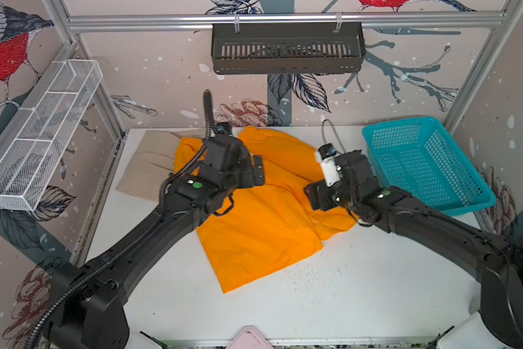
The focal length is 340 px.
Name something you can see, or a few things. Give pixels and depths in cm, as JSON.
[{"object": "white wire mesh shelf", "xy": [17, 182], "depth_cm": 70.6}, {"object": "aluminium horizontal frame bar", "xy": [421, 21], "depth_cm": 95.2}, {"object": "black hanging wire basket", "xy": [338, 46], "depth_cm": 95.3}]
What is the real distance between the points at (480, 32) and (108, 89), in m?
1.156
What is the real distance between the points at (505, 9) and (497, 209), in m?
0.553
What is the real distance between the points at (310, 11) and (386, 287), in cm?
76.5
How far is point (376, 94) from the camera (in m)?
1.163
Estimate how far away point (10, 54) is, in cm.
77.3
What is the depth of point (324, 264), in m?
0.915
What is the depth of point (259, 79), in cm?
112.3
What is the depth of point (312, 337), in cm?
80.4
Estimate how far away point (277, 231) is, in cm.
95.3
